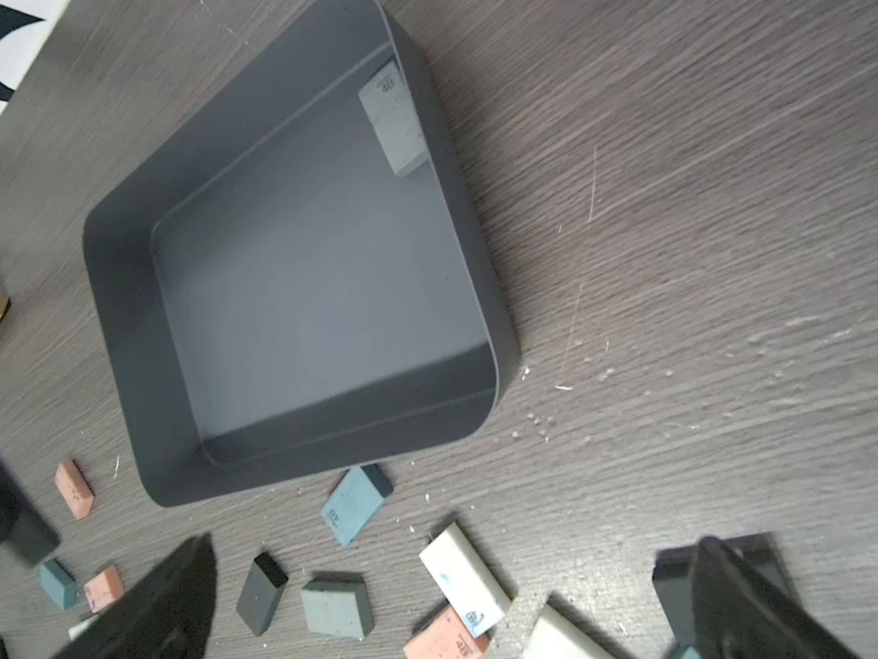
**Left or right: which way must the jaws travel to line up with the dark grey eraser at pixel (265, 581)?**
Left

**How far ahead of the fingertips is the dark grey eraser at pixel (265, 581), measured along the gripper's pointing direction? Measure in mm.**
Approx. 138 millimetres

